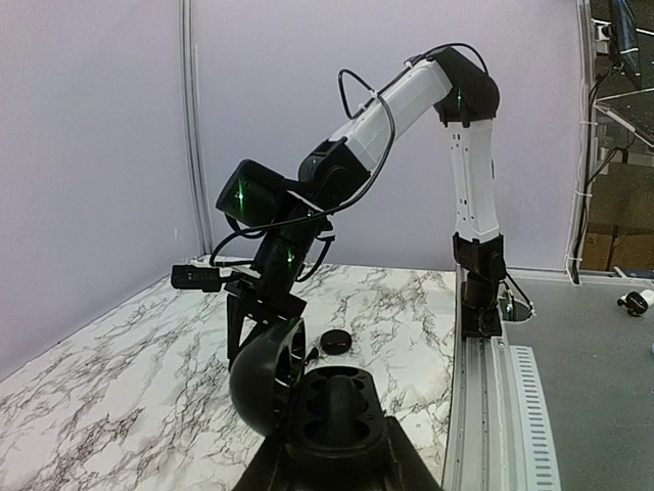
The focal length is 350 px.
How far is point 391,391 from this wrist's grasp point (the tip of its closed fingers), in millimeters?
358

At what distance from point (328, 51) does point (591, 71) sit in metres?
0.608

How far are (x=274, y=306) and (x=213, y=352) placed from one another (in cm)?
21.9

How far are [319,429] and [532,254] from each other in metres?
0.813

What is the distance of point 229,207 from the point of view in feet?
1.190

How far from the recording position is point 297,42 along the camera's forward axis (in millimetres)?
743

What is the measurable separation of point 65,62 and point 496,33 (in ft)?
3.041

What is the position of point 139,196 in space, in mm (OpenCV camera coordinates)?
(-486, -140, 766)

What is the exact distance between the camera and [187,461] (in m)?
0.314

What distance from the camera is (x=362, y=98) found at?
2.451ft

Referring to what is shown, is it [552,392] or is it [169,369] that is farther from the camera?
[169,369]

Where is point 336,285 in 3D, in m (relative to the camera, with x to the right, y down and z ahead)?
(0.007, 0.071, 0.734)

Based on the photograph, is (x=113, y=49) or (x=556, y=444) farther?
(x=113, y=49)

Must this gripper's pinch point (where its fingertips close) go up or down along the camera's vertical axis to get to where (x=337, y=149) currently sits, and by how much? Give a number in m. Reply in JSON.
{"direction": "up", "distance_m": 0.170}

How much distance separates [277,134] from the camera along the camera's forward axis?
84.7cm

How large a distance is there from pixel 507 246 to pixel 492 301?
0.247 meters

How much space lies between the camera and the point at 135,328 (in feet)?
1.924

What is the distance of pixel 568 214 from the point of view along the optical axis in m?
0.667

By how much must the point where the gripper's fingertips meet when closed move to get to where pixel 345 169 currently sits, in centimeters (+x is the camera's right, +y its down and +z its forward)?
(1.3, -14.8, 29.1)

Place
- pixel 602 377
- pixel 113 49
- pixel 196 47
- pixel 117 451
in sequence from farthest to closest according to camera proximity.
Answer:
pixel 196 47 > pixel 113 49 > pixel 602 377 > pixel 117 451

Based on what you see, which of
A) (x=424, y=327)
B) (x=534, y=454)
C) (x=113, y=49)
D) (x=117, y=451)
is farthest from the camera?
(x=113, y=49)

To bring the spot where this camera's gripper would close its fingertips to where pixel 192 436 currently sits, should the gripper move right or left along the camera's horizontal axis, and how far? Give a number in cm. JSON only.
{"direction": "left", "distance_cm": 17.0}

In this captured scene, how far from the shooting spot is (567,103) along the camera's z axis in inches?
23.16

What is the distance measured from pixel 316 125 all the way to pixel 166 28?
1.746ft

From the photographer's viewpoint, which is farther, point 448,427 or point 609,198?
point 609,198

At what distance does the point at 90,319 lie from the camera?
2.074 ft

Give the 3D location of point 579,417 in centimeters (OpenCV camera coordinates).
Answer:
(30.8, 20.6, 32.1)
